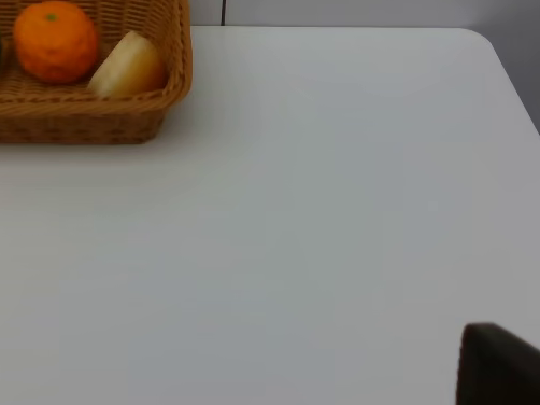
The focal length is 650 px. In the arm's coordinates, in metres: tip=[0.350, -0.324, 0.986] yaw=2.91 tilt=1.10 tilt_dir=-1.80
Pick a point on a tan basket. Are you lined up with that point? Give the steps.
Tan basket: pixel (11, 108)
Where the gripper would land if lowered vertically: below the image
Offset right in the image: about -0.137 m
Offset up in the image: about 0.307 m
Image right, in the arm's axes = (cos(yaw), sin(yaw)) = (cos(2.91), sin(2.91)) = (-0.973, 0.230)
Image up, in the arm's axes = (-sin(yaw), cos(yaw)) = (-0.230, -0.973)
Move = offset right * image right + offset up * image up = -0.137 * (-0.973, 0.230) + 0.307 * (-0.230, -0.973) = (0.063, -0.330) m
New position = tip + move = (0.350, -0.324) + (0.063, -0.330) = (0.413, -0.654) m
Length of the move = sqrt(0.063^2 + (-0.330)^2) = 0.336 m
Lined up (within 0.02 m)? 0.336 >= 0.02, so no
